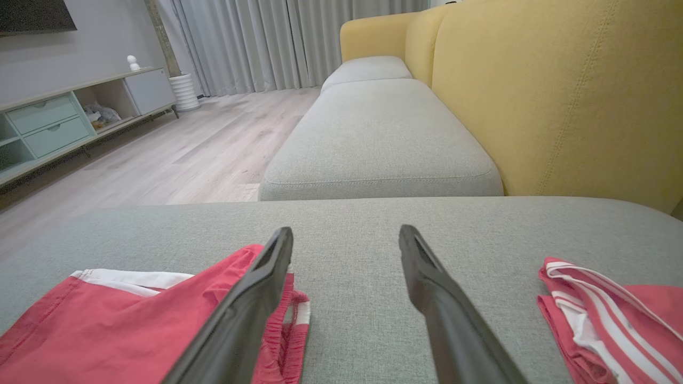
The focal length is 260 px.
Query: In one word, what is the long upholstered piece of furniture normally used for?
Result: Sitting
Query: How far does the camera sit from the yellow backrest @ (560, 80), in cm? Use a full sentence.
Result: The camera sees the yellow backrest @ (560, 80) at a depth of 41.7cm.
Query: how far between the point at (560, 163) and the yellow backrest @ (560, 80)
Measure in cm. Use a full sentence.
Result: distance from the point at (560, 163) to the yellow backrest @ (560, 80) is roughly 14.0cm
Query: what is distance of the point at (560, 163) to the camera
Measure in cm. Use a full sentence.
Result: From the viewpoint of this photo, the point at (560, 163) is 46.1cm away.
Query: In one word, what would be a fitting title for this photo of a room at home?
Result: Lounge
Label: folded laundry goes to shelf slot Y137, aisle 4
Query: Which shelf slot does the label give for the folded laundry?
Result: The folded laundry goes to shelf slot Y137.
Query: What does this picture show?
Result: Two dark gripper fingers reach over a grey sofa seat with red and white clothing on it, in a room with a yellow sofa back, a low cabinet and grey curtains.
